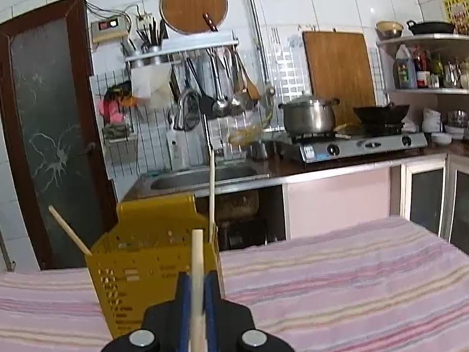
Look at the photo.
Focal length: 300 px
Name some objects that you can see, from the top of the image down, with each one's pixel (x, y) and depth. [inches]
wooden cutting board: [338, 65], 59.4 in
metal ladle: [222, 107], 56.8 in
black frying pan: [392, 114], 46.6 in
silver cooking pot: [304, 115], 47.9 in
white bowl: [440, 139], 50.1 in
gas stove: [358, 143], 45.1 in
stainless steel sink: [198, 177], 53.6 in
yellow plastic basket: [136, 266], 12.9 in

